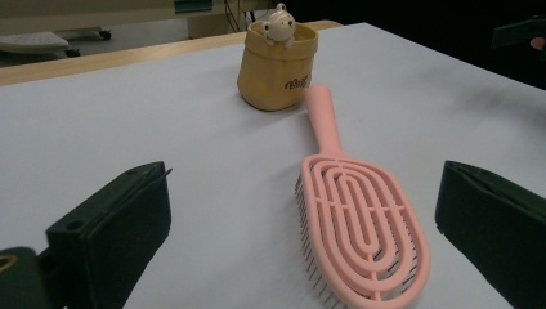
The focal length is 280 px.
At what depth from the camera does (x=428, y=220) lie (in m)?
0.22

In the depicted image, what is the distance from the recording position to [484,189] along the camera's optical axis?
7.3cm

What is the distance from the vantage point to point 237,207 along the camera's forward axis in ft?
0.68

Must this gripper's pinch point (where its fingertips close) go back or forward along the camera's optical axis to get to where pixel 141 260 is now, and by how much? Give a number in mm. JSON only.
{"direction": "back", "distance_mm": 40}

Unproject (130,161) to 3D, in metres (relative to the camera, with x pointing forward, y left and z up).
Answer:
(0.231, 0.118, -0.006)

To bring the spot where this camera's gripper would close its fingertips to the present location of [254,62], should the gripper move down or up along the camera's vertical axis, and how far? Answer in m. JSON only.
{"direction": "up", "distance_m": 0.102}

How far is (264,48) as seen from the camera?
0.886 ft

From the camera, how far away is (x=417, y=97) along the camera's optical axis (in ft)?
1.29

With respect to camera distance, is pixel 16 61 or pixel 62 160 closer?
pixel 62 160

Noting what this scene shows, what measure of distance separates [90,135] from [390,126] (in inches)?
12.14

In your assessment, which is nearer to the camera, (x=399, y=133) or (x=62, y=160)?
(x=62, y=160)

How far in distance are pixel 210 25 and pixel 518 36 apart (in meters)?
1.77

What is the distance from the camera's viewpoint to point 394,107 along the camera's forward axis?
36.0 centimetres

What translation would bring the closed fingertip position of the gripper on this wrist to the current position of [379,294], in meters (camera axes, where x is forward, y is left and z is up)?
(0.032, -0.046, -0.066)

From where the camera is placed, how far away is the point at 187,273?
0.17 m

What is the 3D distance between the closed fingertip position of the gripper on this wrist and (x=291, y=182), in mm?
124

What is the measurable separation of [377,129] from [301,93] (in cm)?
9.5

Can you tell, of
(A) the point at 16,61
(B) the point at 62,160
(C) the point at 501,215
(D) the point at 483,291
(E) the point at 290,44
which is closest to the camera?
(C) the point at 501,215

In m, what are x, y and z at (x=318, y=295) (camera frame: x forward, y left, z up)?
(0.167, -0.027, -0.084)

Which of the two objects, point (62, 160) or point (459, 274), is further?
point (62, 160)

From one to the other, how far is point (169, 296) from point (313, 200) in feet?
0.33

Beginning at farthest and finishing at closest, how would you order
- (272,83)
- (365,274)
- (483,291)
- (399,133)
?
(399,133) → (272,83) → (483,291) → (365,274)

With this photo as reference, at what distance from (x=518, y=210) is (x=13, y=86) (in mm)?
405

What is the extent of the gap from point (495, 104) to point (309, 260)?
398 mm

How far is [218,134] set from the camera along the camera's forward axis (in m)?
0.27

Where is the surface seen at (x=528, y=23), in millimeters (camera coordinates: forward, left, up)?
(339, -311, 160)

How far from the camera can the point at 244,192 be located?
221 mm
